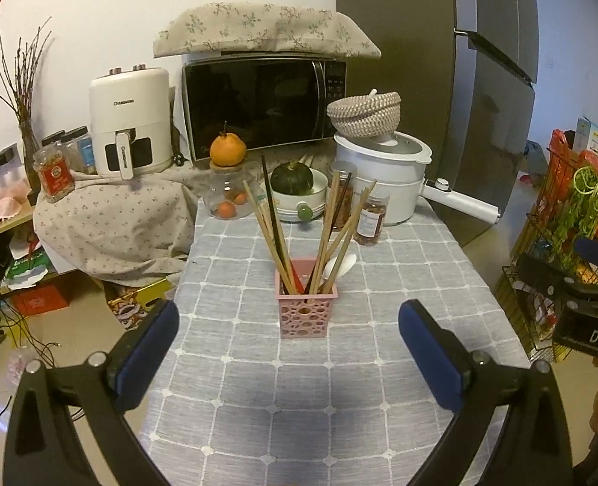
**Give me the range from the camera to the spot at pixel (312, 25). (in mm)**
About 492 mm.

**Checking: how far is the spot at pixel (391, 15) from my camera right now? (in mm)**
About 564 mm from the camera.

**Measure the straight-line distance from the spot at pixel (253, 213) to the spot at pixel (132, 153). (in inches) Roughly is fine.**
Roughly 14 in.

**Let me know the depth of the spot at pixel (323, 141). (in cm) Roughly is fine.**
That's 77 cm.

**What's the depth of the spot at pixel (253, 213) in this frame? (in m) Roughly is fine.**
0.63 m from the camera.

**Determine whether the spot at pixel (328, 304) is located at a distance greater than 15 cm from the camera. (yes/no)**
Yes.

